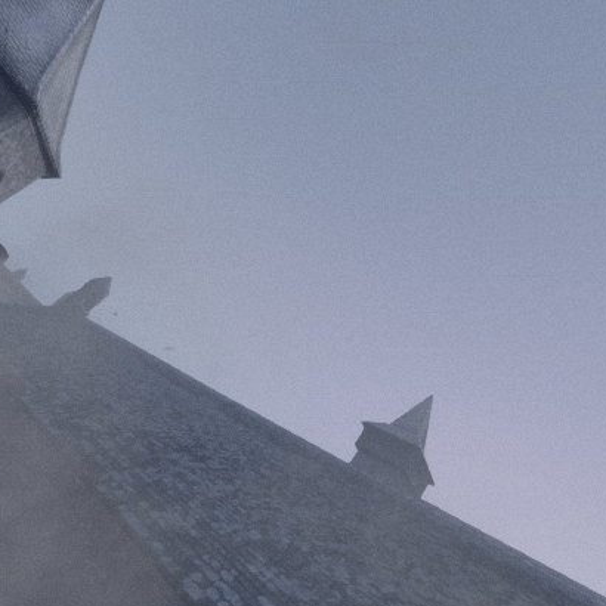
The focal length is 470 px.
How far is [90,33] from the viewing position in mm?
12376

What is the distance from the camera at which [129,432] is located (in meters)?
18.3

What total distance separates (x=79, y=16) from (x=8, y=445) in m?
14.9

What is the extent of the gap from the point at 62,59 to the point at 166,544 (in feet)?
40.5

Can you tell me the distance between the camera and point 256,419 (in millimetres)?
22558

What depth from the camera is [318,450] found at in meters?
20.2

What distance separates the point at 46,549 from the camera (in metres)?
13.5

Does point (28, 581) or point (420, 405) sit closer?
point (28, 581)

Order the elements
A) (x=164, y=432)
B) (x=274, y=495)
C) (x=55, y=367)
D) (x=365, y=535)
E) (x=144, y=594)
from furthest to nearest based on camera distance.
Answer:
1. (x=55, y=367)
2. (x=164, y=432)
3. (x=274, y=495)
4. (x=365, y=535)
5. (x=144, y=594)

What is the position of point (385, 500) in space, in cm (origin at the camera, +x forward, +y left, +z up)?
(1726, -279, -674)

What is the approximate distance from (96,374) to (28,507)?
10020 millimetres

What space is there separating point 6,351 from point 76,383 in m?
5.94

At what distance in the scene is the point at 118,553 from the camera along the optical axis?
12.5 m

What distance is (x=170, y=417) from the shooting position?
20.9 m

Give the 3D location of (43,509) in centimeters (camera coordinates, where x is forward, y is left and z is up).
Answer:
(1460, 787, -615)

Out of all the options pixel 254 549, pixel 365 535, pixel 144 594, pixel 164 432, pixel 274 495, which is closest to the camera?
pixel 144 594

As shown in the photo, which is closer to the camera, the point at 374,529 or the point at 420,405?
the point at 374,529

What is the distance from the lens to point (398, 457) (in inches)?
1219

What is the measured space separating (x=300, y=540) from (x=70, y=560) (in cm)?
612

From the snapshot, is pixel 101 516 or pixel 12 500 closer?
pixel 101 516

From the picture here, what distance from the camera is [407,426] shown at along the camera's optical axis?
33475mm

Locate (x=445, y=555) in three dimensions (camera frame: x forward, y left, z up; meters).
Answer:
(14.54, -4.05, -7.15)

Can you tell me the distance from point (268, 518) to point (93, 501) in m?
5.08
